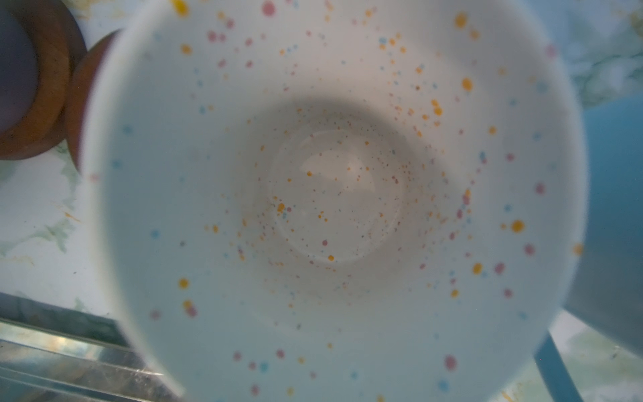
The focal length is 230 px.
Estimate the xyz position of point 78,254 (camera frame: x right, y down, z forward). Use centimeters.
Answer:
(-17.1, 3.6, 14.7)

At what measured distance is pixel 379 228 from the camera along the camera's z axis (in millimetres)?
129

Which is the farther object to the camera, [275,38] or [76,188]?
[76,188]

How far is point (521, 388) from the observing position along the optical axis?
0.154 meters

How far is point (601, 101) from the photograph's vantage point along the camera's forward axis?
0.142 m

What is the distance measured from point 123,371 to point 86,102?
0.161 metres

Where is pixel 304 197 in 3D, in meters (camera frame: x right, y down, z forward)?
(-0.019, 0.001, 0.126)

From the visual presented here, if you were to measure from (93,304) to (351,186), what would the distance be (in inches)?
7.34

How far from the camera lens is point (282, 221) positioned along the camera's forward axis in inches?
4.95

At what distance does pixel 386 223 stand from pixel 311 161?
0.054 meters

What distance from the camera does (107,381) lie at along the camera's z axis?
151mm

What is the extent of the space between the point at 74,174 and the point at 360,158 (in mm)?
183

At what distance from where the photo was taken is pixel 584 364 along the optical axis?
15.4cm

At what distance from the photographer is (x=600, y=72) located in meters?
0.141

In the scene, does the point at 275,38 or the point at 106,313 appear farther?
the point at 106,313

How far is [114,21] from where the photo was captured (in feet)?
0.453

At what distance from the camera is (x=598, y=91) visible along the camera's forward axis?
0.466 ft

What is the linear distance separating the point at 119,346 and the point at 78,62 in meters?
0.164

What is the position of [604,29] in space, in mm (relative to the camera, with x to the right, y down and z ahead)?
(166, -98, 140)

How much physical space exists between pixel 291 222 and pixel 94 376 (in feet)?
0.558
